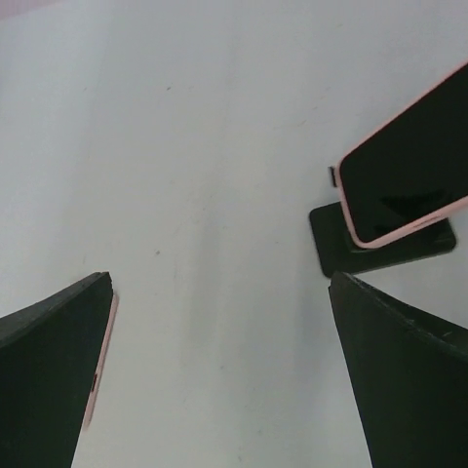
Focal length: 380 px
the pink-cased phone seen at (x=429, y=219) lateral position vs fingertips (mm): right by 127
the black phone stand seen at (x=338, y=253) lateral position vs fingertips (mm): right by 108
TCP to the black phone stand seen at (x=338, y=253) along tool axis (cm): 12.7
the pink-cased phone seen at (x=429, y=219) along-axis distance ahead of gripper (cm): 7.1
